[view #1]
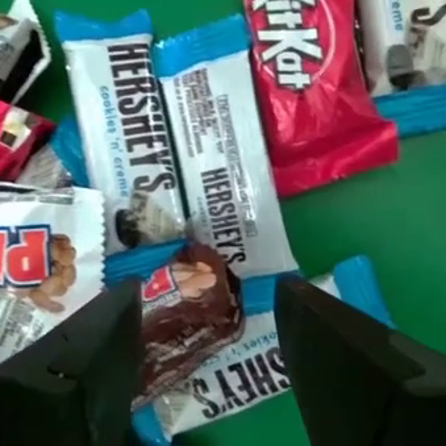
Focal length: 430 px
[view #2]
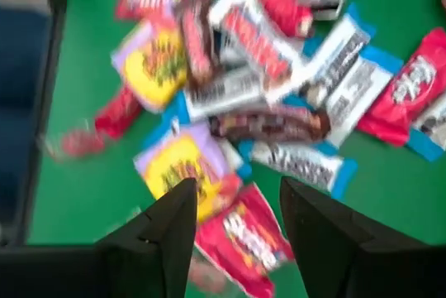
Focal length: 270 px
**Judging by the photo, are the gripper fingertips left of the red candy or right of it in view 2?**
Left.

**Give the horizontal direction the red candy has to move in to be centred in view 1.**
Left.

